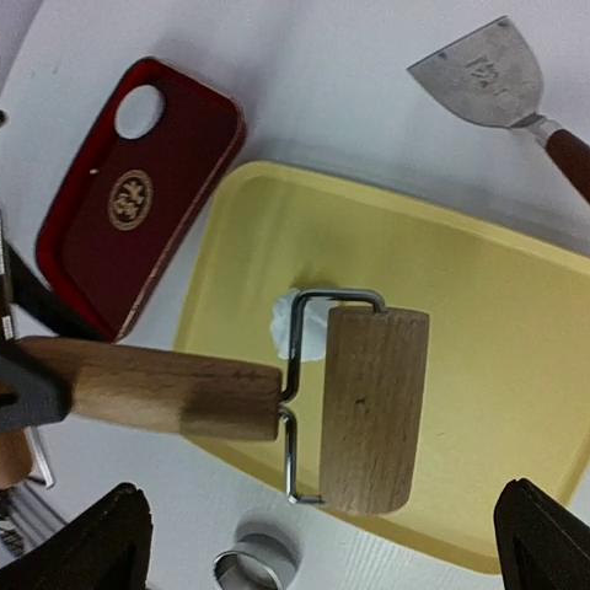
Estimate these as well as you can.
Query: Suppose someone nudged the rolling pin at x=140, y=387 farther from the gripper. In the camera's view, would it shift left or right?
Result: left
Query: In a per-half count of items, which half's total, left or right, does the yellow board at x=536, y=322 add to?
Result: right
